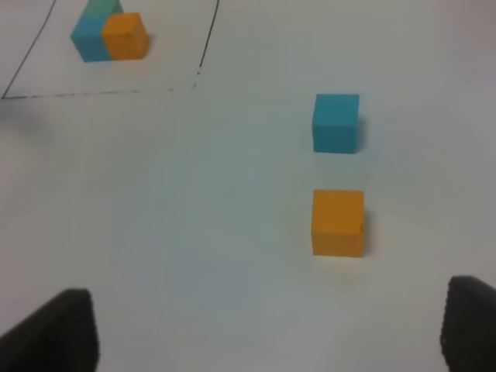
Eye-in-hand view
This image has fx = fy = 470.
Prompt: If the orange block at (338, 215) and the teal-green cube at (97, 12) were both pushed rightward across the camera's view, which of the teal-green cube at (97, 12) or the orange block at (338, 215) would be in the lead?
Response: The orange block

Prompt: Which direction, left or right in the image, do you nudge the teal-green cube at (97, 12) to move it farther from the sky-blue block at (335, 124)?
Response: Left

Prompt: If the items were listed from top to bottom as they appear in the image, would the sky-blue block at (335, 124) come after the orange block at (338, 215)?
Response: No

